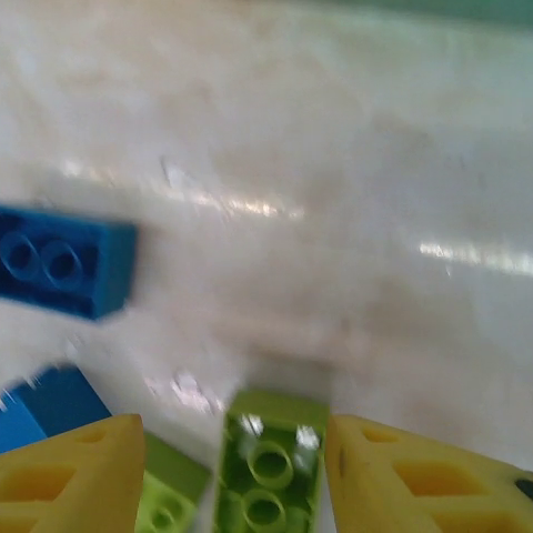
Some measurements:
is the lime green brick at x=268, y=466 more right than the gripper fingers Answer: Yes.
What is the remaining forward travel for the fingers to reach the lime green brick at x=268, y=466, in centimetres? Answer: Roughly 2.5 cm.
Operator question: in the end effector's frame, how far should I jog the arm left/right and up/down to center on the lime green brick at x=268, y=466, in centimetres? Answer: Right 1.0 cm; down 3.9 cm.
